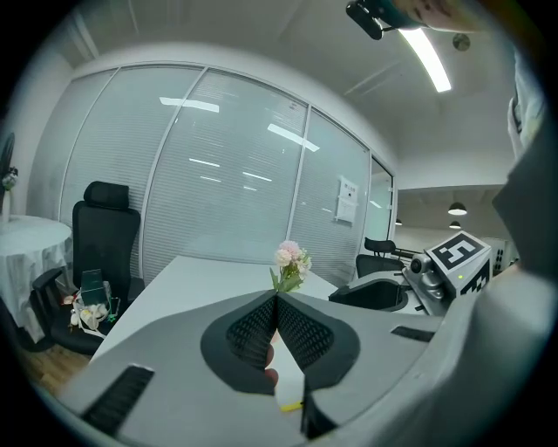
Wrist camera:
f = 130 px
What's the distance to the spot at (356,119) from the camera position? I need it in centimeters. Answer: 149.0 centimeters.
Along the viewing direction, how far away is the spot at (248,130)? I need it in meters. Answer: Close to 0.919 meters.
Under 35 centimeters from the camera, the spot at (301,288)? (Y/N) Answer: N
